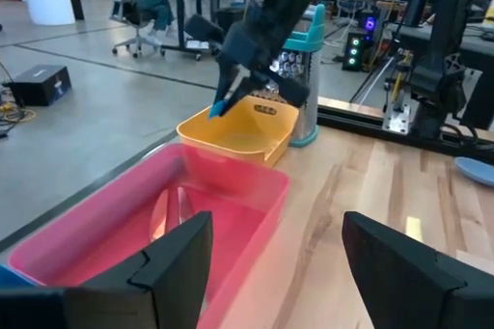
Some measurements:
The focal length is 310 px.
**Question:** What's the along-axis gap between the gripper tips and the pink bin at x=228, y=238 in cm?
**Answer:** 24

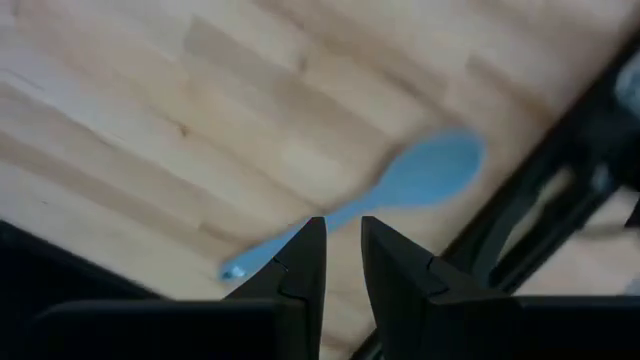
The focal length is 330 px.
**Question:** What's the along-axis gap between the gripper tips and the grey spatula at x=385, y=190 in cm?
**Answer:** 16

